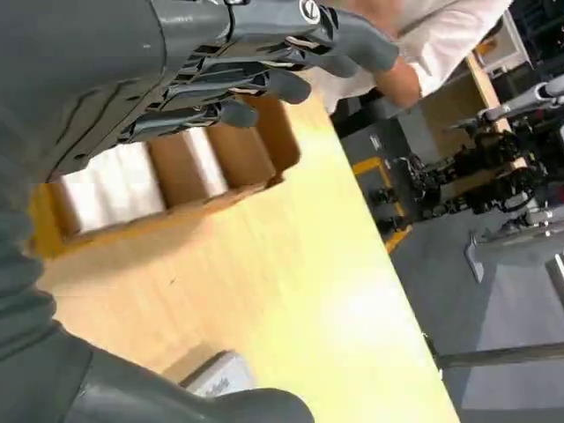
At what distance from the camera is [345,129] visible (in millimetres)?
1147

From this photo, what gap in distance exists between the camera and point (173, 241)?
36.4 centimetres

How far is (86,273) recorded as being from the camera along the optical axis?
29.8cm

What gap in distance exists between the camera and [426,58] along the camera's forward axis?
0.700 metres
